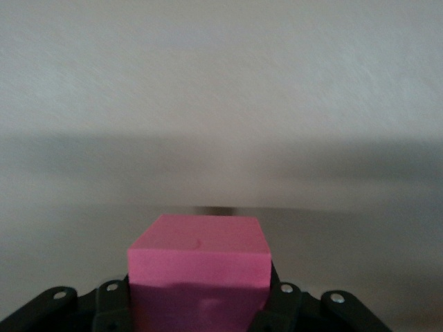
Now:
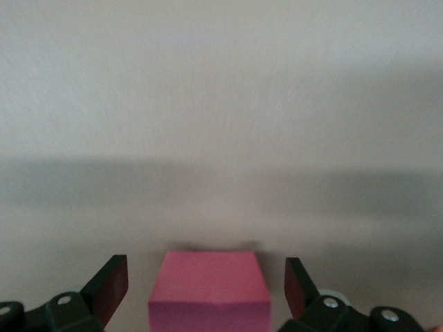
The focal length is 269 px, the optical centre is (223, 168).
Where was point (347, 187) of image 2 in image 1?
[409, 217]
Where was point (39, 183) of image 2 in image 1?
[138, 216]
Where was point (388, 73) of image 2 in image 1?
out of view
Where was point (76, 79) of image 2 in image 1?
[169, 127]
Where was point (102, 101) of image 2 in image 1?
[192, 145]
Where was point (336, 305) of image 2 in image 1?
on the gripper
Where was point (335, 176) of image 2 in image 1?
[398, 208]
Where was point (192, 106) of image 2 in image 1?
[272, 148]
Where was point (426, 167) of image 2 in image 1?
out of view
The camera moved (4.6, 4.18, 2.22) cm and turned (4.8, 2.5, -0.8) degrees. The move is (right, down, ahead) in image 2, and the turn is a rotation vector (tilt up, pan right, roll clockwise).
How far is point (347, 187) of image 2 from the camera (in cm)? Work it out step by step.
Same point in image 1: (409, 217)
Lens distortion: small
With the camera's turn undone = (409, 217) rotated by (-4.8, -2.5, 0.8) degrees = (395, 241)
Parallax in y = 241 - 187 = 54 px
Pixels from centre = 241 - 168 = 73 px
Depth = (focal length * move down - pixels from centre * move ahead) / parallax = (269 * 4.18 - 73 * 2.22) / 54 = (1124.42 - 162.06) / 54 = 962.36 / 54 = 17.8 cm
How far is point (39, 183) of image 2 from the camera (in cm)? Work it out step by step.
Same point in image 1: (138, 216)
Lens distortion: small
With the camera's turn undone = (138, 216) rotated by (-4.8, -2.5, 0.8) degrees = (122, 239)
Parallax in x = 122 - 39 = 83 px
Pixels from centre = 122 - 223 = -101 px
Depth = (focal length * move right - pixels from centre * move ahead) / parallax = (269 * 4.6 - (-101) * 2.22) / 83 = (1237.4 - (-224.22)) / 83 = 1461.62 / 83 = 17.6 cm
